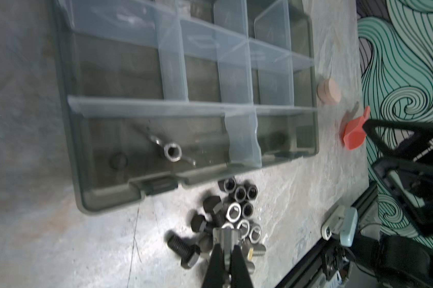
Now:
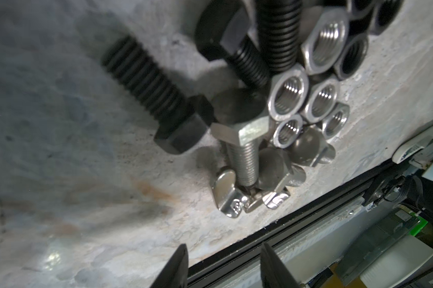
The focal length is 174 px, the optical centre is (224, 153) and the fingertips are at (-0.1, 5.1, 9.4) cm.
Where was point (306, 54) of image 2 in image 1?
[227, 217]
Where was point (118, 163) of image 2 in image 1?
[165, 280]
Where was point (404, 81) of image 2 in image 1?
[289, 200]
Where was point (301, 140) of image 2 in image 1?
[242, 247]
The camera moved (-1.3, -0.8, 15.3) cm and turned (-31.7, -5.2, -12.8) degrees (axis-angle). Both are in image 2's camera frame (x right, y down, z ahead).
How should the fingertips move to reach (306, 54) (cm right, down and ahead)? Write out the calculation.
Match in image 1: (227, 217)
Lens distortion: small, but non-square pixels can throw off triangulation
Depth ≈ 7.4 cm
Right of the camera ≈ 3.5 cm
Down from the camera ≈ -4.0 cm
From the fingertips = (right, down, depth) - fingertips = (3.5, -4.0, 7.4) - (-0.1, 5.1, 9.4) = (3.6, -9.1, -2.0) cm
Between the fingers? no
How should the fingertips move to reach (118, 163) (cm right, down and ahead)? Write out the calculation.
Match in image 1: (165, 280)
Lens distortion: small
With the camera's turn undone = (165, 280) rotated by (31.7, 5.2, 12.8) degrees = (179, 155)
Shift in x = 179 - 118 = 61 px
Pixels from centre = 179 - 224 = -45 px
Depth = (focal length * move right - pixels from centre * move ahead) / shift = (174 * (-1.3) - (-45) * 15.3) / 61 = (-226.2 - (-688.5)) / 61 = 462.3 / 61 = 7.6 cm
Right of the camera = (x - centre x) * depth / focal length = (118 - 224) * 7.6 / 174 = -4.6 cm
Down from the camera = (y - centre y) * depth / focal length = (163 - 153) * 7.6 / 174 = 0.4 cm
From the fingertips = (right, down, depth) - fingertips = (-4.6, 0.4, 7.6) - (-0.1, 5.1, 9.4) = (-4.5, -4.7, -1.8) cm
Between the fingers? no
